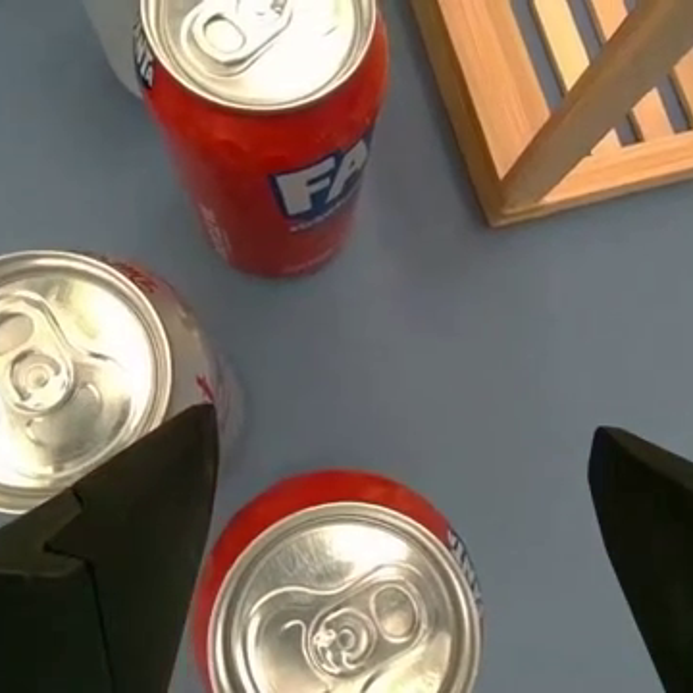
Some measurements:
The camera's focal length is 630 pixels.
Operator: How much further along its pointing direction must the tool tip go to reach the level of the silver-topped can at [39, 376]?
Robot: About 2.0 cm along the axis.
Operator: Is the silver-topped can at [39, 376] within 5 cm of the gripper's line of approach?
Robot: nope
